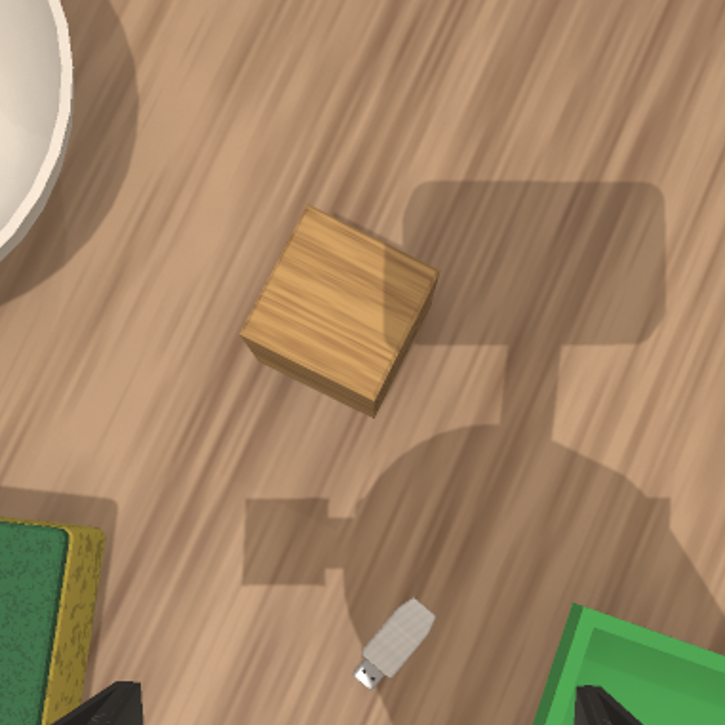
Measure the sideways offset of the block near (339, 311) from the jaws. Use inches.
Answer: left: 0.5 inches
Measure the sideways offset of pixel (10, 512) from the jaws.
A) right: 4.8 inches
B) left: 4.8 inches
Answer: B)
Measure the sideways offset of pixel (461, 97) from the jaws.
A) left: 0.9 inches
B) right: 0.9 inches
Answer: B)
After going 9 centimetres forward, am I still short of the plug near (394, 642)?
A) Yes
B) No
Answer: A)
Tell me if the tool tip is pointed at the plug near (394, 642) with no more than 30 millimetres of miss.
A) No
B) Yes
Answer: A)
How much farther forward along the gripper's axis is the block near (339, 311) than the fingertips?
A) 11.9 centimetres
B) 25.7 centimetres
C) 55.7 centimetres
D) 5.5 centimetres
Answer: A)
